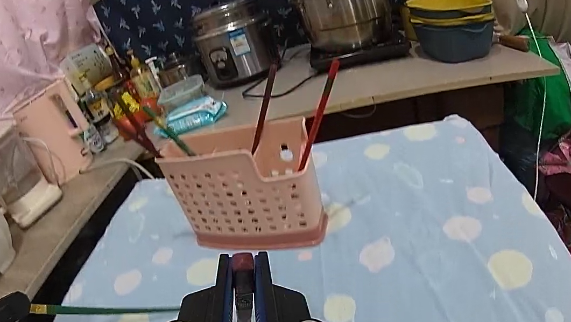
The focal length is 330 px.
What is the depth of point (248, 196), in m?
0.388
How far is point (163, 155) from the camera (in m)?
0.421
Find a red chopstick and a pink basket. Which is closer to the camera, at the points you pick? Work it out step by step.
Red chopstick: at (333, 69), depth ~ 33.3 cm
Pink basket: at (240, 200), depth ~ 39.6 cm
Comparison: 33.3 < 39.6
Closer to the camera: red chopstick
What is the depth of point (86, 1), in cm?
114.7
